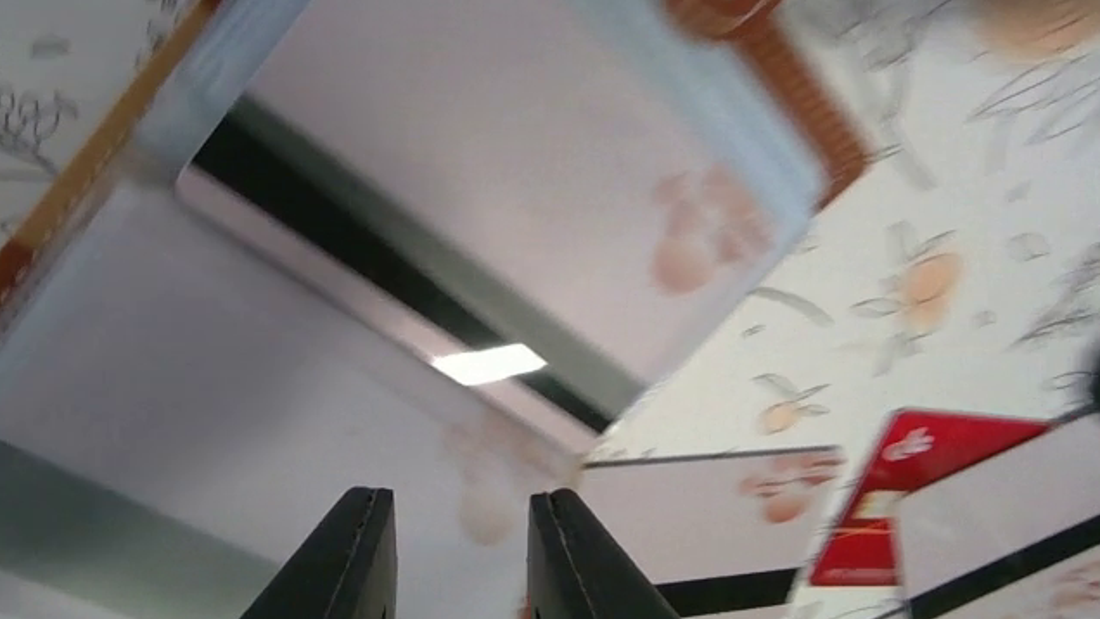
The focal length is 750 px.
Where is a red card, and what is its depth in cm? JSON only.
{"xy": [934, 445], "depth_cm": 17.8}
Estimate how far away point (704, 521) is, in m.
0.170
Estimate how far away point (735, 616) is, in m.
0.188
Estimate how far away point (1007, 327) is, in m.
0.168
